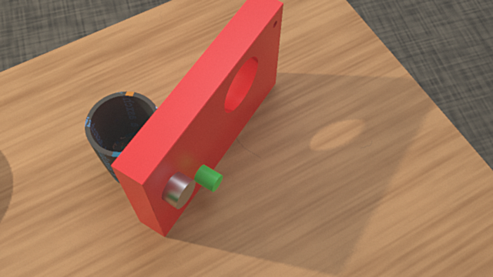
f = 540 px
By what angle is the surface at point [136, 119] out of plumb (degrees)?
3
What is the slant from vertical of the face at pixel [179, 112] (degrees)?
90
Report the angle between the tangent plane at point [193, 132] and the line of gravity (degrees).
0
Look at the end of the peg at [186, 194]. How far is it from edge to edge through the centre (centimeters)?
1.9
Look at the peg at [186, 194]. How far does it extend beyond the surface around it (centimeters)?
1.0
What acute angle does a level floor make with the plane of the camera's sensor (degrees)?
28
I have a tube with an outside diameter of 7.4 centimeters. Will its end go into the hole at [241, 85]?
No.
